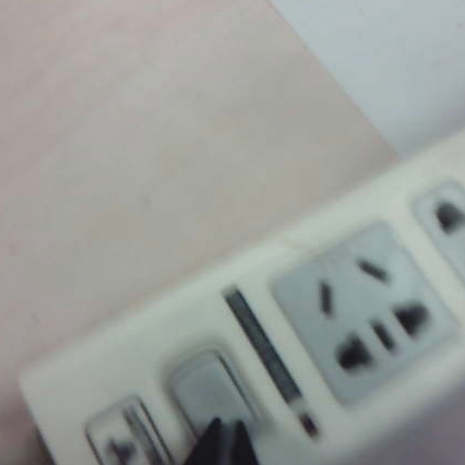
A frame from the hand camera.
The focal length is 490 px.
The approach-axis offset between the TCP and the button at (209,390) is 0.6 centimetres.
